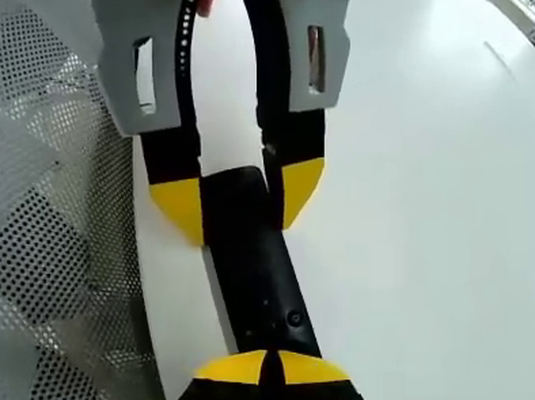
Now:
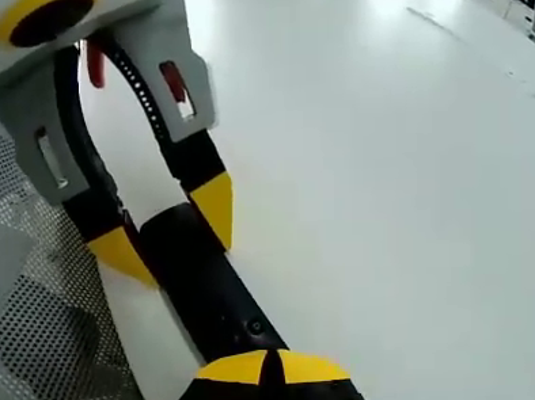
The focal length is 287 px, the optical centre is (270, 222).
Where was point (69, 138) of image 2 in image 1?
[177, 63]
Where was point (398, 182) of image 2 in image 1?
[449, 214]
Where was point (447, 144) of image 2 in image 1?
[495, 193]
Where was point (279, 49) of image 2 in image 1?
[367, 38]
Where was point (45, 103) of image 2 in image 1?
[163, 10]
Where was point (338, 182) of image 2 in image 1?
[401, 196]
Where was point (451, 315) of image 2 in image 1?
[457, 351]
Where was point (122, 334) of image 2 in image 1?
[148, 289]
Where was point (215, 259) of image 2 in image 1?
[270, 235]
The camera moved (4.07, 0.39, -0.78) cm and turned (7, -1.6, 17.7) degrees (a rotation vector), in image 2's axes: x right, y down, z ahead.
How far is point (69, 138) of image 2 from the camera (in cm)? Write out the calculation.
In image 1: (177, 63)
Lens distortion: too large to triangulate
Estimated depth ≈ 9.1 cm
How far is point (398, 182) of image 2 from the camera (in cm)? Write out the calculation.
In image 1: (449, 214)
Lens distortion: too large to triangulate
Estimated depth ≈ 18.5 cm
